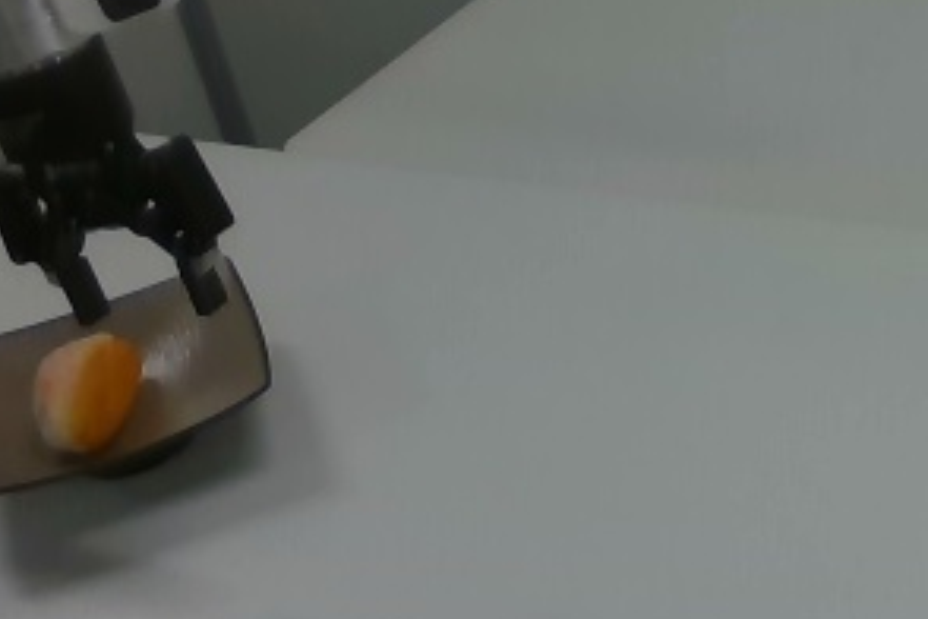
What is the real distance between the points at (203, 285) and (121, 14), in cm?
16.1
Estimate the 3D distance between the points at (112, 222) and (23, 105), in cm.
8.8
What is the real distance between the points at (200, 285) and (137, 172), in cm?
7.5
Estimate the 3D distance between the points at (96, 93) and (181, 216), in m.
0.08
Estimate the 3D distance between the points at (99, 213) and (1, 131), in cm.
7.2
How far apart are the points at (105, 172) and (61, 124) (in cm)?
4.0
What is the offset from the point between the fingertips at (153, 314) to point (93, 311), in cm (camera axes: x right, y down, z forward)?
-4.1, -0.2, 1.5
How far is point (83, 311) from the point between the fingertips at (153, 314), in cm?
4.5
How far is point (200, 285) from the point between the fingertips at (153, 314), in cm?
5.5
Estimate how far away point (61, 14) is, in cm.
103.1
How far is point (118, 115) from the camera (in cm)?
107.4
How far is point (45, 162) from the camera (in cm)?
105.9
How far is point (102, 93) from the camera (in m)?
1.06
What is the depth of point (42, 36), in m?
1.03
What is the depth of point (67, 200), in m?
1.10
